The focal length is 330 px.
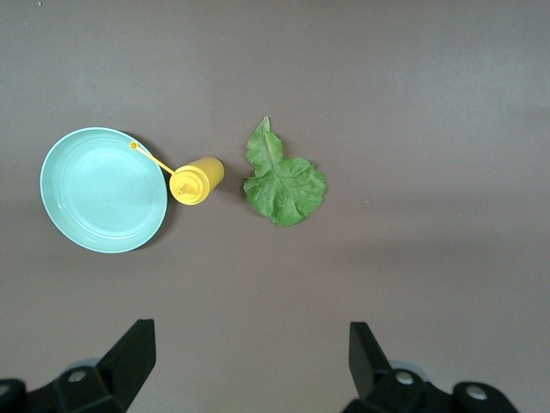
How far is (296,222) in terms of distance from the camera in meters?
0.536

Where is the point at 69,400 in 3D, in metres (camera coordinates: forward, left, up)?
(0.095, 0.060, -0.055)

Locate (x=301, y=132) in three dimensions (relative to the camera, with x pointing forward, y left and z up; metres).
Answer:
(0.515, -0.037, 0.117)

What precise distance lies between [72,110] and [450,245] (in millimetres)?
645

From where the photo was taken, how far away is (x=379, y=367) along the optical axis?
11.3 cm

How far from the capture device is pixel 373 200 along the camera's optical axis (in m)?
0.537

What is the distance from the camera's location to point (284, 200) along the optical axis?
0.529 m

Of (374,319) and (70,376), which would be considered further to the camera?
(374,319)

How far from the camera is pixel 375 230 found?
0.548m

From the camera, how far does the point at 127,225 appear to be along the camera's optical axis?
543 millimetres

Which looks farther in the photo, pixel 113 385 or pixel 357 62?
pixel 357 62

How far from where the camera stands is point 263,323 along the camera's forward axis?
58.8 centimetres

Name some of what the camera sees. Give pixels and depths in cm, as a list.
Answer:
- green lettuce leaf [284, 185]: 52.3 cm
- mint-green plate [103, 202]: 53.7 cm
- yellow mustard bottle [197, 181]: 38.3 cm

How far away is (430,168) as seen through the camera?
0.525 m

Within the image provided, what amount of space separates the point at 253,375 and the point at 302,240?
0.277 metres

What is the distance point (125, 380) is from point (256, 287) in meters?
0.459

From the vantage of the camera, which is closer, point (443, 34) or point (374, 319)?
point (443, 34)

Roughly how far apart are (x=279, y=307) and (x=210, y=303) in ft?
0.395
